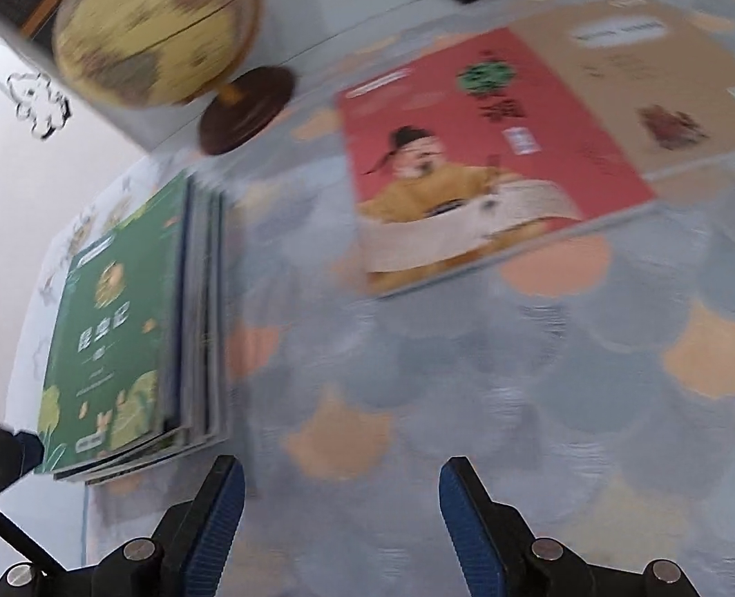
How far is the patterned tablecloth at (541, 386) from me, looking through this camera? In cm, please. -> The camera is 17.5 cm from the patterned tablecloth at (541, 386).
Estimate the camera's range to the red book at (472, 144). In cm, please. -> I'd say 25.4 cm.
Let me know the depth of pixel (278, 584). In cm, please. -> Around 17.8 cm.
